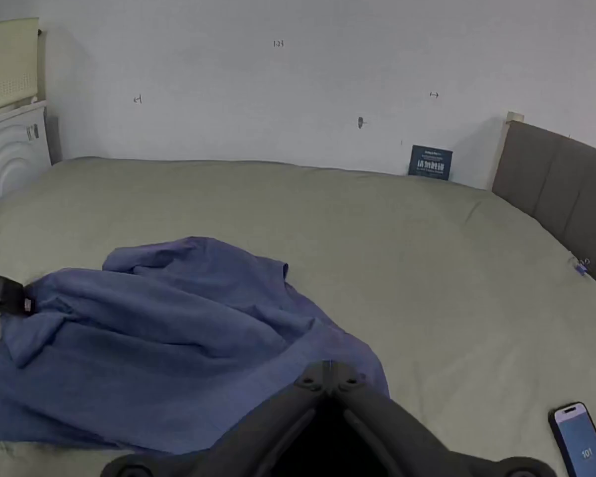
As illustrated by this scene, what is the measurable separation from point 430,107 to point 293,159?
586 mm

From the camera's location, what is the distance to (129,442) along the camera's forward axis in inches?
8.00

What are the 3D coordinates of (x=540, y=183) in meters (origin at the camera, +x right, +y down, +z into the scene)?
(0.736, -0.174, 0.637)

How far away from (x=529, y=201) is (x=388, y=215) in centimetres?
50.7

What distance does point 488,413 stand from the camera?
0.241m

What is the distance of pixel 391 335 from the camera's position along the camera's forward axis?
0.359 meters

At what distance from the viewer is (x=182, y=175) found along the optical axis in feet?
2.982

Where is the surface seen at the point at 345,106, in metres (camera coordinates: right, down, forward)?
(0.170, -0.503, 0.990)

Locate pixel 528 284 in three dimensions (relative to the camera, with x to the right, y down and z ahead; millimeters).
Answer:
(445, 91, 420)

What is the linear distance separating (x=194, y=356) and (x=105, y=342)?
134mm

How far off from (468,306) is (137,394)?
48.7 cm

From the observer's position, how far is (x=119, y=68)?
98.6cm

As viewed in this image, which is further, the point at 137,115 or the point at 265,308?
the point at 137,115

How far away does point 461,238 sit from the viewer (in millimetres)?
584

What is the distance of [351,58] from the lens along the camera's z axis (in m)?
0.898

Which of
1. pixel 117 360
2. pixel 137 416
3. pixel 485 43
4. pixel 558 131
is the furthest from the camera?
pixel 558 131

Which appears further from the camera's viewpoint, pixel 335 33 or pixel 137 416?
pixel 335 33

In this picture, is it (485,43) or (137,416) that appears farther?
(485,43)

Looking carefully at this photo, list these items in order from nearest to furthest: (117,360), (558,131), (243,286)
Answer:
(117,360)
(243,286)
(558,131)

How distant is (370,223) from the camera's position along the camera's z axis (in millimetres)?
641

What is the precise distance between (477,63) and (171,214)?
1.181 m

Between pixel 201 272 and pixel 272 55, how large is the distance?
0.883 metres

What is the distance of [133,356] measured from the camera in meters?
0.300
